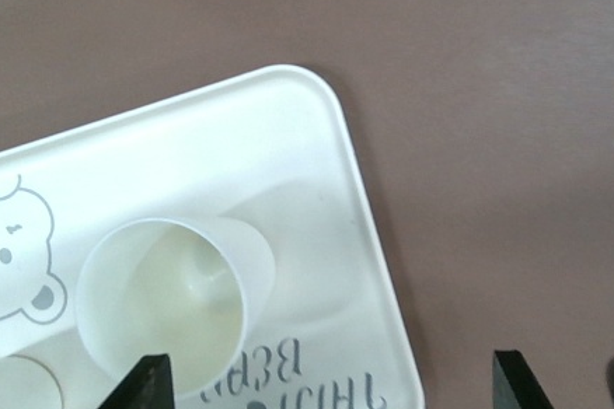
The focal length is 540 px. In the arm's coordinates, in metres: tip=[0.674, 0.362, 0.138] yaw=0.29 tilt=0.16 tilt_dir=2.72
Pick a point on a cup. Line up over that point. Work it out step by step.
Cup: pixel (175, 286)
Where the gripper would land: (377, 269)
Offset right in the picture: about -0.110 m
Offset up in the picture: about -0.008 m
Picture right, in the arm's axes = (cos(yaw), sin(yaw)) = (cos(0.29), sin(0.29)) = (0.958, 0.286)
Picture up, in the arm's axes = (-sin(yaw), cos(yaw)) = (-0.286, 0.958)
Move = offset right * picture right + offset up * picture up = -0.110 * (0.958, 0.286) + (-0.008) * (-0.286, 0.958) = (-0.103, -0.039) m
Target = tip + move = (0.674, 0.362) + (-0.103, -0.039) = (0.571, 0.323) m
Length of the move = sqrt((-0.103)^2 + (-0.039)^2) = 0.110 m
Already lined up (within 0.02 m)? 0.110 >= 0.02, so no
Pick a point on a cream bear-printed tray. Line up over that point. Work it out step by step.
Cream bear-printed tray: pixel (323, 395)
Where the gripper would land: (377, 269)
Offset right in the picture: about -0.032 m
Offset up in the picture: about -0.072 m
Picture right, in the arm's axes = (cos(yaw), sin(yaw)) = (cos(0.29), sin(0.29)) = (0.958, 0.286)
Picture up, in the arm's axes = (-sin(yaw), cos(yaw)) = (-0.286, 0.958)
Move = offset right * picture right + offset up * picture up = -0.032 * (0.958, 0.286) + (-0.072) * (-0.286, 0.958) = (-0.010, -0.078) m
Target = tip + move = (0.674, 0.362) + (-0.010, -0.078) = (0.664, 0.284) m
Length of the move = sqrt((-0.010)^2 + (-0.078)^2) = 0.079 m
Already lined up (within 0.02 m)? 0.079 >= 0.02, so no
